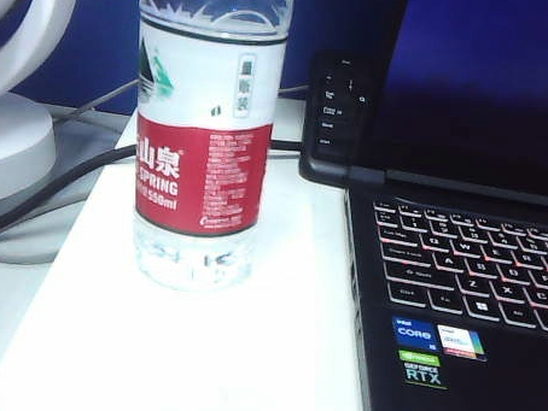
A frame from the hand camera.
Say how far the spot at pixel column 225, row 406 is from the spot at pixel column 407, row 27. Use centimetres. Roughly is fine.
24 cm

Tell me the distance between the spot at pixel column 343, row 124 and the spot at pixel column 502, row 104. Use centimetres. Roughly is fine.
12 cm

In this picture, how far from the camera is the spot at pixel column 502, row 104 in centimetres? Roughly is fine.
35 cm

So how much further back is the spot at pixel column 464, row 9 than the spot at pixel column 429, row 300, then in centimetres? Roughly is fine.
5 cm

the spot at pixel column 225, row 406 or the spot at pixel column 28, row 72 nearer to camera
The spot at pixel column 225, row 406

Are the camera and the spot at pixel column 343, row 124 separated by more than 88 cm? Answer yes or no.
No

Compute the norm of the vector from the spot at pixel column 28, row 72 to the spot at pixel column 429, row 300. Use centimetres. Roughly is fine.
31 cm

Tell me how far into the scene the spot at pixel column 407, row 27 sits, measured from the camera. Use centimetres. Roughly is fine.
33 cm

